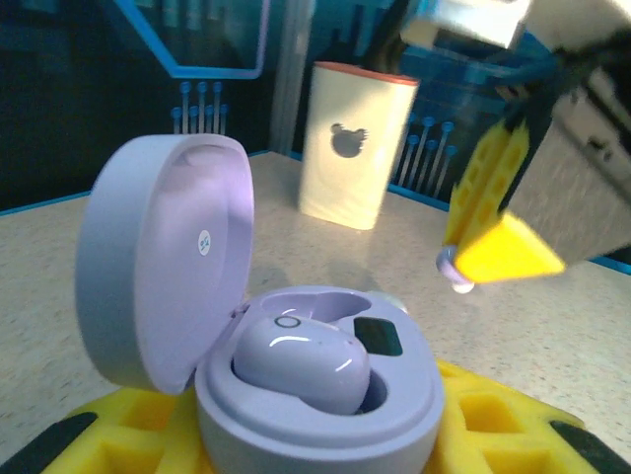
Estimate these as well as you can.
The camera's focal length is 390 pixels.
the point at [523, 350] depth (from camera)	0.363 metres.
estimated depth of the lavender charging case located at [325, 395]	0.052 metres.
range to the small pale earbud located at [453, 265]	0.171 metres.
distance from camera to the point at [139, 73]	0.544 metres.
